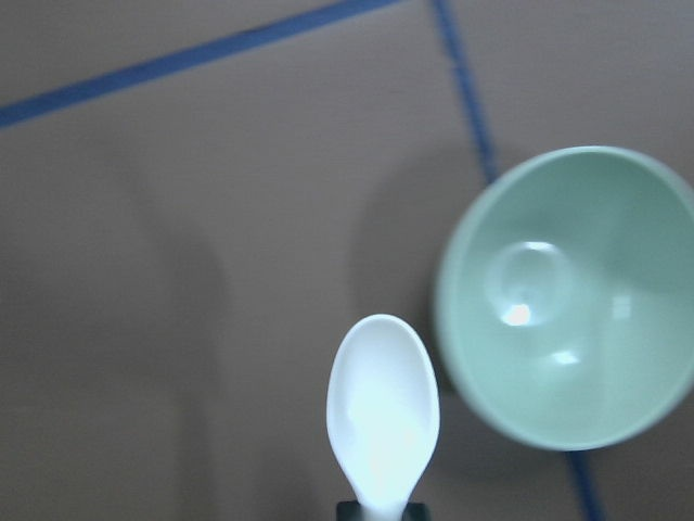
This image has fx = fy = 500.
Could you estimate how far the spot at (244,495) is from the camera (inches)? Tell me briefly. Answer: I'd say 10.2 in.
Could you estimate how far the spot at (244,504) is from the camera (inches)? Tell me briefly. Answer: I'd say 10.2 in.
Could you estimate how far the spot at (658,113) is from the camera (inches)? Tell me briefly. Answer: I'd say 11.3 in.
Could you estimate how far the spot at (668,335) is from the camera (inches)? Tell me briefly. Answer: I'd say 10.2 in.
Could you estimate how far the spot at (301,361) is from the camera (inches)? Tell me briefly. Answer: I'd say 10.3 in.
Could you estimate how far the spot at (34,147) is from the camera (inches)? Tell me briefly. Answer: I'd say 9.5 in.
Determine whether the spot at (602,187) is positioned at a distance of less than 4.1 in from the camera. Answer: nope
Find the distance between the spot at (668,335) and the spot at (658,113). Answer in inches. Tell me briefly. Answer: The distance is about 5.0 in.
